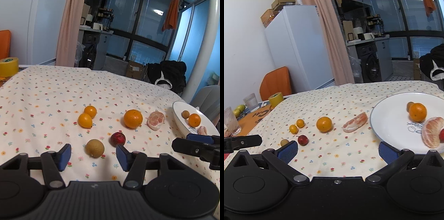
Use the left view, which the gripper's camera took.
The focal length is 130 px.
What's the camera's distance to the brown round fruit at (94, 148)?
Answer: 181mm
I'm trying to tell which is farther from the camera, the small red fruit at (117, 139) or the yellow tape roll at (8, 67).
Answer: the yellow tape roll
Ignore everything else; how wide is the brown round fruit at (94, 148)?
Answer: 28mm
